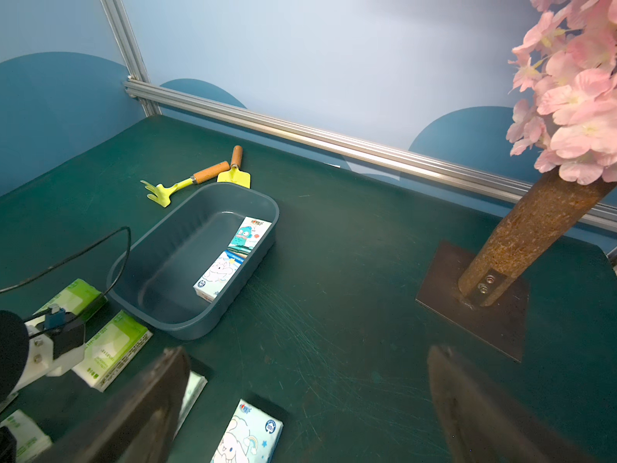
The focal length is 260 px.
1. How far into the scene is the spot at pixel 264,64, counting from the camera?
58.0 centimeters
2. How far into the scene is the spot at pixel 426,446, counting from the camera?
30.2 centimeters
3. How far into the scene is the spot at pixel 402,121, counting from the camera?
53.9 centimeters
4. How far into the scene is the spot at pixel 293,327, counting from the camera?
38.1 centimeters
5. How far into the scene is the spot at pixel 96,166, counting from the camera?
61.3 centimeters
6. How far into the scene is the spot at pixel 79,54, counting from the camera?
58.9 centimeters
